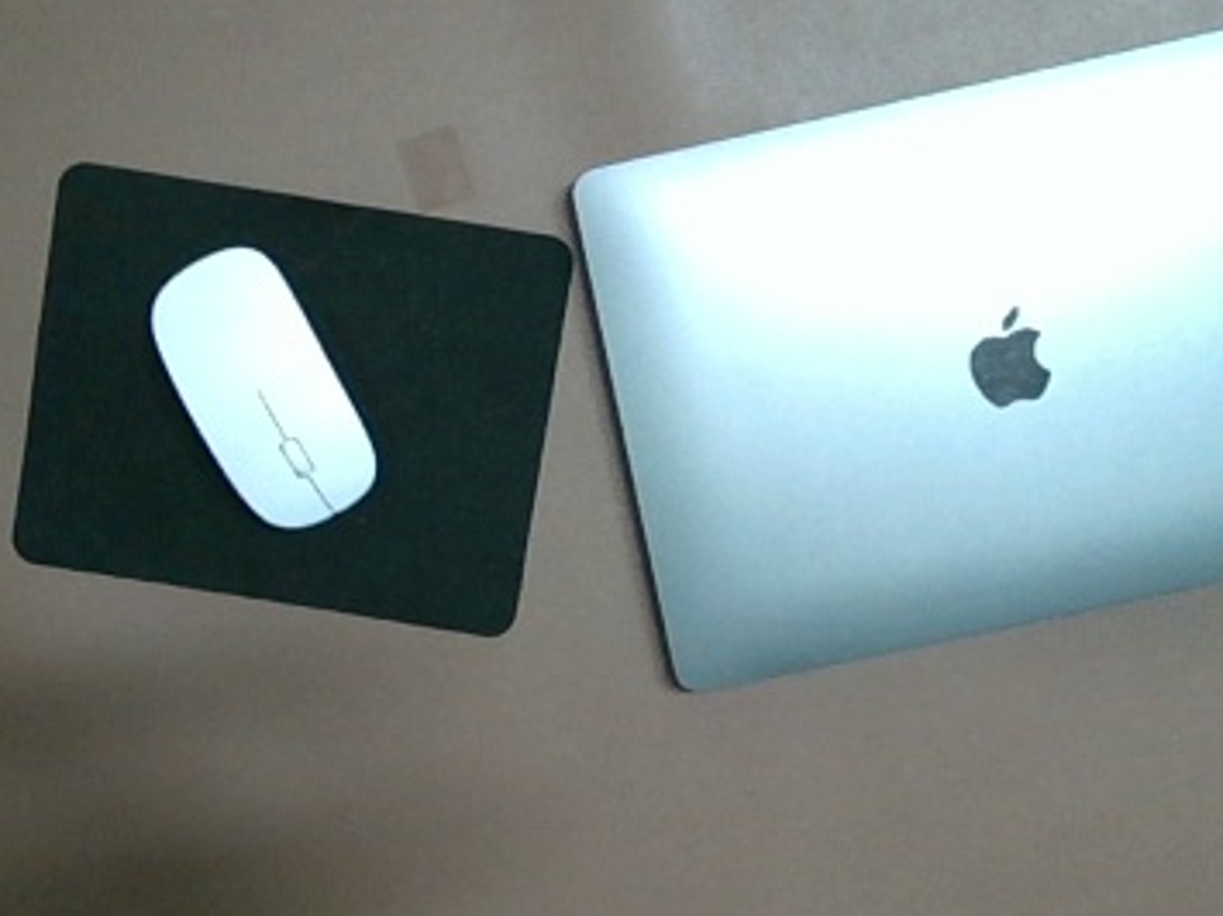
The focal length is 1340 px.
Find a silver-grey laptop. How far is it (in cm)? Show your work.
Position in the image: (1031, 346)
Edges: (953, 96), (1065, 611)
Apparent size = sqrt((1065 - 953)^2 + (611 - 96)^2) = 527 px
Actual size: about 20.6 cm
Distance from the camera = focal length * actual size / apparent size = 1340 * 20.6 / 527 = 52.4 cm
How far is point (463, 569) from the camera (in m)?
0.539
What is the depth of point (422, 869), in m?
0.552
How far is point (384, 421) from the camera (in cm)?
53.3
